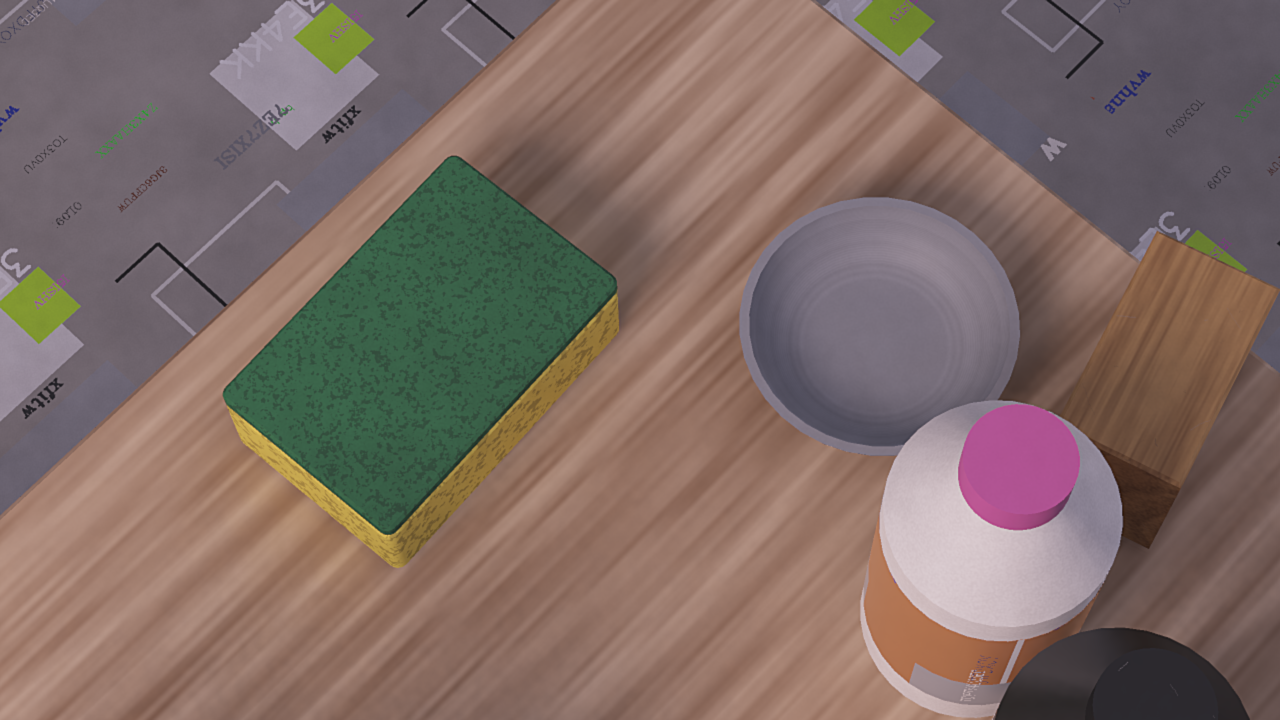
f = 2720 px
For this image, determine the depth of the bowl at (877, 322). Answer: Roughly 85.6 cm.
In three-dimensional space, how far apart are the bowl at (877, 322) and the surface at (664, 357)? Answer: Estimated: 6.8 cm.
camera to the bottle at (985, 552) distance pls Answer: It's about 71.2 cm away.
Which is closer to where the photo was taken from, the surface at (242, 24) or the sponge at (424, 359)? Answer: It's the sponge at (424, 359).
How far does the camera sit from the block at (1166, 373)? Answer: The depth is 79.0 cm.
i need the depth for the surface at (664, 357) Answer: Approximately 85.7 cm.
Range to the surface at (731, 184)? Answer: 87.9 cm or so.
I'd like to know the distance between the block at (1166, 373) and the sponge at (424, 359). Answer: It comes to 21.9 cm.
